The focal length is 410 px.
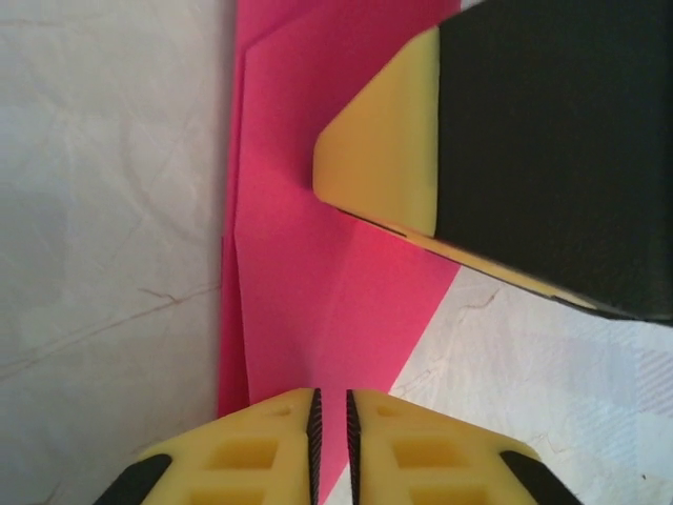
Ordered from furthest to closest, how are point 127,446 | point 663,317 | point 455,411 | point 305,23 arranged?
point 455,411, point 305,23, point 127,446, point 663,317

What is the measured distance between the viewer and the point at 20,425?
67 mm

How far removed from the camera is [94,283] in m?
0.074

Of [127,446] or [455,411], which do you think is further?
[455,411]

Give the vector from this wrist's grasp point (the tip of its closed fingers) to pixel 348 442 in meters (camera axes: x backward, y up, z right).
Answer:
(-0.012, -0.013, 0.004)

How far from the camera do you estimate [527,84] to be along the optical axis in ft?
0.205

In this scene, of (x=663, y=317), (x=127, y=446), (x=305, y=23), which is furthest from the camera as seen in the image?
(x=305, y=23)

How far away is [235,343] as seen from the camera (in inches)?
3.63

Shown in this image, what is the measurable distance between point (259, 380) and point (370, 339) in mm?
37

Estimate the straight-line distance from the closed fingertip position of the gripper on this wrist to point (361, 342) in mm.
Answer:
28

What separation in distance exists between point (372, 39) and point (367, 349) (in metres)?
0.088

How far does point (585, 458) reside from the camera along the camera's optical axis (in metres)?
0.237

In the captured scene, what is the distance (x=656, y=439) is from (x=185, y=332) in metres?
0.422

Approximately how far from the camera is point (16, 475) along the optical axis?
0.067 m

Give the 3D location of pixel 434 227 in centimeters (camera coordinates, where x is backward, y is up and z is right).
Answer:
(-6.8, 0.4, 1.7)

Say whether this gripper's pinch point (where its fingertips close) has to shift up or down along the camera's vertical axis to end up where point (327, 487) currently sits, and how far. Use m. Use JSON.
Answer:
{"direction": "down", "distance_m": 0.028}

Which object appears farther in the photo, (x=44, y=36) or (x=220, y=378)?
(x=220, y=378)

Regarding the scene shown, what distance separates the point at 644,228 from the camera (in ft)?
0.189

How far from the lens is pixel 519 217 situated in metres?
0.063

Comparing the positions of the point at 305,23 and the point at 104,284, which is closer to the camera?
the point at 104,284

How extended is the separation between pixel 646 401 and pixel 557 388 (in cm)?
18.0

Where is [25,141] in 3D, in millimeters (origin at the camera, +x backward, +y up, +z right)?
(-68, 19, -50)

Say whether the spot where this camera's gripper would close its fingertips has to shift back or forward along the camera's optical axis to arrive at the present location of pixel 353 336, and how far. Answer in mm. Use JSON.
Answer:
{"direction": "forward", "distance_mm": 23}

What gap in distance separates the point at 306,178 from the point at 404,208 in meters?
0.038

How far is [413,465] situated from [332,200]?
5.4cm

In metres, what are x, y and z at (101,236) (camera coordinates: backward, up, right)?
(-0.075, 0.003, -0.042)

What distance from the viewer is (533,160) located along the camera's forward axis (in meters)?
0.062
